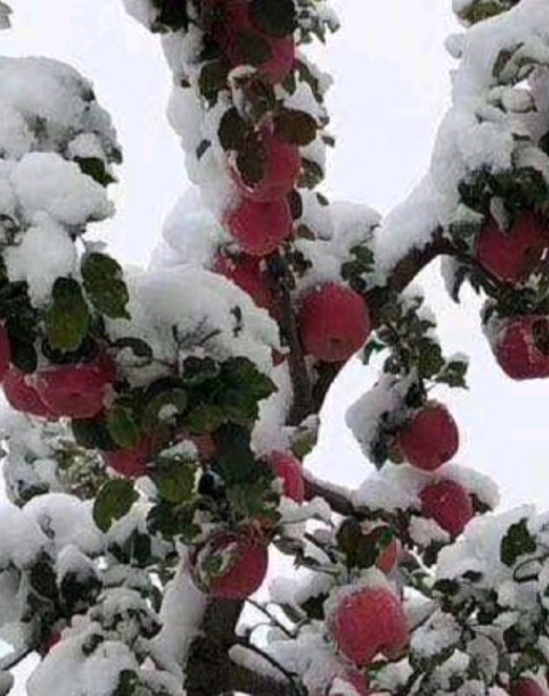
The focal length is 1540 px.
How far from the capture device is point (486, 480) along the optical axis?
242cm

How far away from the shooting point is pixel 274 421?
2.00 m

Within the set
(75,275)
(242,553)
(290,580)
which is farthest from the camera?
(290,580)

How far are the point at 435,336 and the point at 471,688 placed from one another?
0.57 metres

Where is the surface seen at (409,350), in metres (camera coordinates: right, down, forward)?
(0.20, 0.00, 2.25)

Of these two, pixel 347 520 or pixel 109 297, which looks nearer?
pixel 109 297

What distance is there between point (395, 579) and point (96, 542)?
1.59 feet

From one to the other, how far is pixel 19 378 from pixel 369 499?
2.57ft

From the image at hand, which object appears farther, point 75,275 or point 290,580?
point 290,580

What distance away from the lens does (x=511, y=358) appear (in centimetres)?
217

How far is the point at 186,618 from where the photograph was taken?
2.01m

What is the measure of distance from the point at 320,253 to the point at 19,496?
2.28ft

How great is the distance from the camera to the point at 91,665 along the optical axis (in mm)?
1776

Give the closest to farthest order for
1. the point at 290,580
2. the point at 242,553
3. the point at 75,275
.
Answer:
the point at 75,275 → the point at 242,553 → the point at 290,580

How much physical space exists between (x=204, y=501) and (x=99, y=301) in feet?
1.45

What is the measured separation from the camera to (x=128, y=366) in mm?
1506

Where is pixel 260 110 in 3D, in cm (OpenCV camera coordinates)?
(-1, -25, 164)

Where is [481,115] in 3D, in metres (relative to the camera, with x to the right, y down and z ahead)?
(0.25, -0.28, 1.89)

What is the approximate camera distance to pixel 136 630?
1870 millimetres

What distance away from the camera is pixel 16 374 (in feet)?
5.35

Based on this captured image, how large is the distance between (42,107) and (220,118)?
0.27 meters

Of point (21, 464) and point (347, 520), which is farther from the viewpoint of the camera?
point (21, 464)

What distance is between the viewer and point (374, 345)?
2.28 meters
